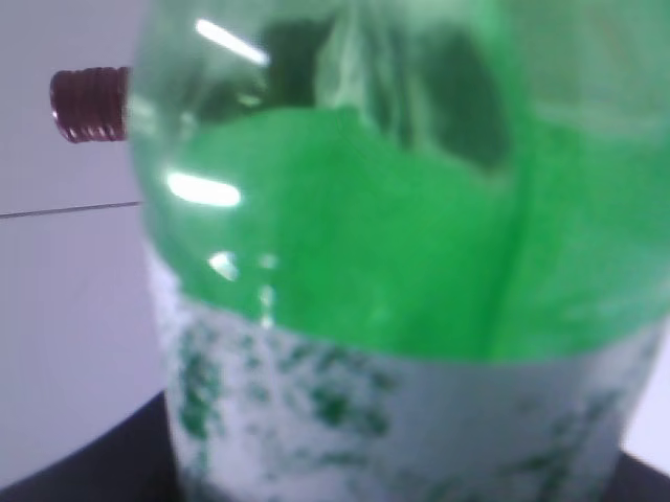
Operator: 12 cm: is the spot at pixel (x=151, y=432) farther than that from the camera?
Robot: No
Operator: Need to know if the spot at pixel (x=23, y=205) is further from the camera than the spot at pixel (x=93, y=134).
Robot: Yes
Operator: Figure out whether the spot at pixel (x=18, y=213) or the spot at pixel (x=634, y=477) is nearer the camera.
Robot: Looks like the spot at pixel (x=634, y=477).
Operator: How far is the spot at pixel (x=28, y=98) from me, looking through this camera in cm?
Robot: Depth: 36 cm.
Operator: In the actual world, the spot at pixel (x=151, y=432) is how far from the spot at pixel (x=127, y=292) in cm?
Robot: Roughly 35 cm.
Operator: In this image, is the spot at pixel (x=127, y=292) over 90 cm away from the camera?
Robot: No
Operator: Estimate how far the spot at pixel (x=93, y=134) lies from the spot at pixel (x=23, y=205) in the physical scene. I need it in cm.
Robot: Somewhere around 23 cm.
